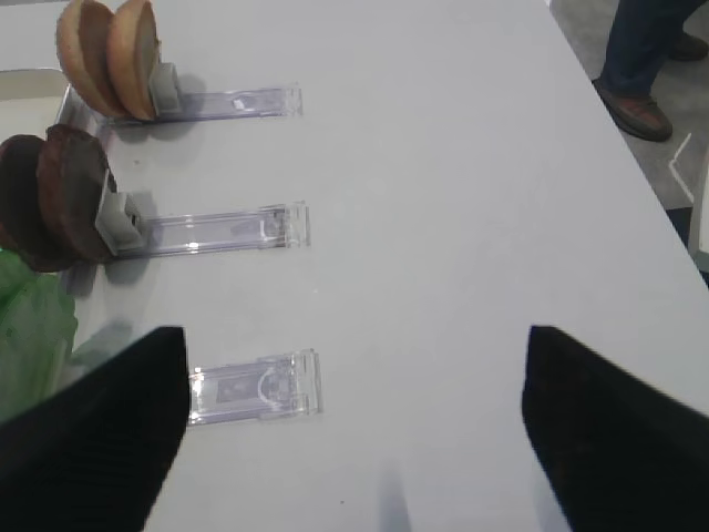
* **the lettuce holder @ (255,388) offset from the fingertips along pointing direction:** 15.5 centimetres
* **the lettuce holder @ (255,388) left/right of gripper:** left
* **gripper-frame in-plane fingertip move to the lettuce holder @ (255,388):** left: 5.7 centimetres; down: 12.1 centimetres
